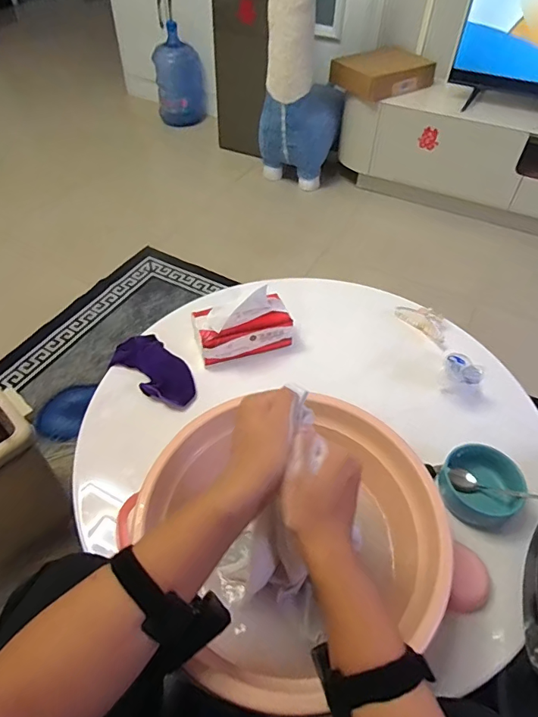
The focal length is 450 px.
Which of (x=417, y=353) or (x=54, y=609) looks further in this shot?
(x=417, y=353)

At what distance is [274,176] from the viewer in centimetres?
220.3

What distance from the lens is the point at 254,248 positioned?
6.855ft

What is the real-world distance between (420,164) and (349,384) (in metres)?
1.456

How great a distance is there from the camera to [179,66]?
2.462 m

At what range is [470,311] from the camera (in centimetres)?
162.9

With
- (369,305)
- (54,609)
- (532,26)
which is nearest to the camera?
(54,609)

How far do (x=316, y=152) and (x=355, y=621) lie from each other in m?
2.073

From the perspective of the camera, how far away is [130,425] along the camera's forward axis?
764 millimetres

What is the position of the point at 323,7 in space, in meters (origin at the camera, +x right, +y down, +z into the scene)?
(0.258, -1.646, 2.119)

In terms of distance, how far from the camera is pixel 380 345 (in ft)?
2.946

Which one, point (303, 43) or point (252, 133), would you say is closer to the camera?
point (303, 43)

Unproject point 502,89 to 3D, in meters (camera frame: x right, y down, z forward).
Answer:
(0.952, -1.100, 1.843)

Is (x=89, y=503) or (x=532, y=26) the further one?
(x=532, y=26)

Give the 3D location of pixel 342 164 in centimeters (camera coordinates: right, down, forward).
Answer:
(35.6, -94.2, 219.4)

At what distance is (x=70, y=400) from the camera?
4.171 feet

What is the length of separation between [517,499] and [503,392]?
0.788 feet

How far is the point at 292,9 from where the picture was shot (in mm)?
1578

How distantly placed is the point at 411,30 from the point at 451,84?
1.099 ft

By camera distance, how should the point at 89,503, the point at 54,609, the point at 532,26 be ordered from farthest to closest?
the point at 532,26, the point at 89,503, the point at 54,609

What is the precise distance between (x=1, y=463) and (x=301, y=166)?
1776mm

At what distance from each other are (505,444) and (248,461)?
0.539 meters

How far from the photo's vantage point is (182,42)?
7.865 feet
